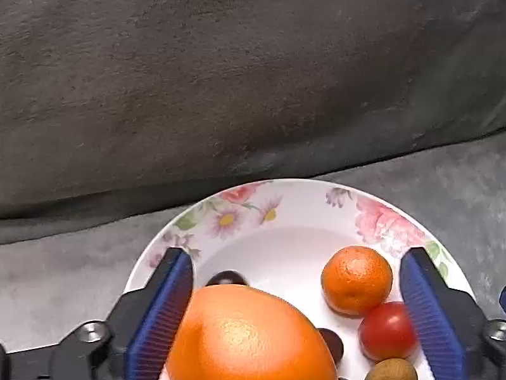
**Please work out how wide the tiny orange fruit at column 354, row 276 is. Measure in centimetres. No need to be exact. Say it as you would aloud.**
Four centimetres.

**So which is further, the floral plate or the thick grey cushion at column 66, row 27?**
The floral plate.

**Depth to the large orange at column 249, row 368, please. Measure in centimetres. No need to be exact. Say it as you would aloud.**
Twelve centimetres.

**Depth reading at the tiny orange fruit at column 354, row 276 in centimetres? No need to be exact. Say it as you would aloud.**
Eighteen centimetres.

